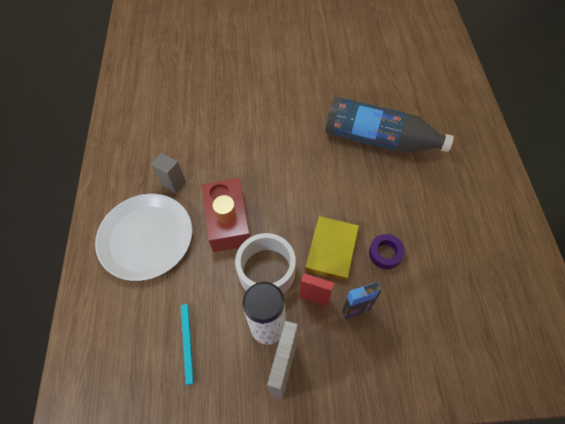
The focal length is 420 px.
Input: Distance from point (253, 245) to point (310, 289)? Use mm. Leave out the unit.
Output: 119
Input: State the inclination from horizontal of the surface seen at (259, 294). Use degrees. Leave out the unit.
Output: 0
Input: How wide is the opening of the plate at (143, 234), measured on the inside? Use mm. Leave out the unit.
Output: 154
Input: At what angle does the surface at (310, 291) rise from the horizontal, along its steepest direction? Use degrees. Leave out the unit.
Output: 90
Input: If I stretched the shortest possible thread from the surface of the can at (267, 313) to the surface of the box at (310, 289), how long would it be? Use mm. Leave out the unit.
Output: 41
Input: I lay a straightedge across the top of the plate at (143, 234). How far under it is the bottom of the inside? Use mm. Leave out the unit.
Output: 12
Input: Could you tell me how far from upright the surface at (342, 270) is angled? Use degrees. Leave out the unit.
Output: 89
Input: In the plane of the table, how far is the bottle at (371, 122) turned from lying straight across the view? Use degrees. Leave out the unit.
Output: 19
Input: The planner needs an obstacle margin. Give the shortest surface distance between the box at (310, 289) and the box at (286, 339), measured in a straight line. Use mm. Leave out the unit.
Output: 72
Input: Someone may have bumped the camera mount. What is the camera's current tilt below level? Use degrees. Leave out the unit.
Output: 61
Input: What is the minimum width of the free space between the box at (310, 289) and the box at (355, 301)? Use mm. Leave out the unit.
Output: 23
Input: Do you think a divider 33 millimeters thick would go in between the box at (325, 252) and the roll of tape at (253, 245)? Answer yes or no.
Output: No
